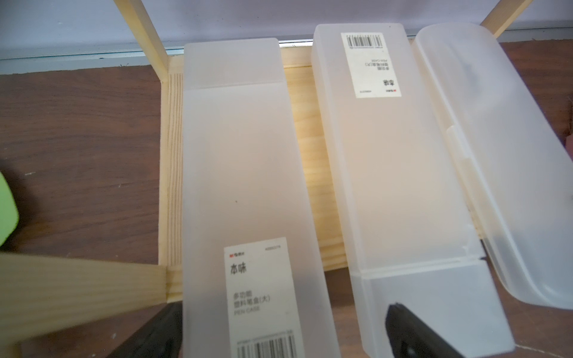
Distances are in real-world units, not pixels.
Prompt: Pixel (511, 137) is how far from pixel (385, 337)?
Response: A string stretched from pixel (385, 337) to pixel (511, 137) would measure 6.4 inches.

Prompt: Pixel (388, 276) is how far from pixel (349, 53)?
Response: A string stretched from pixel (349, 53) to pixel (388, 276) would measure 5.9 inches.

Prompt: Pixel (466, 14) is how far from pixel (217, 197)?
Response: A string stretched from pixel (217, 197) to pixel (466, 14) would measure 14.5 inches.

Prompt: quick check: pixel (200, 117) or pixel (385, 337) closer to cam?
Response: Between pixel (200, 117) and pixel (385, 337), the one that comes first in depth is pixel (385, 337).

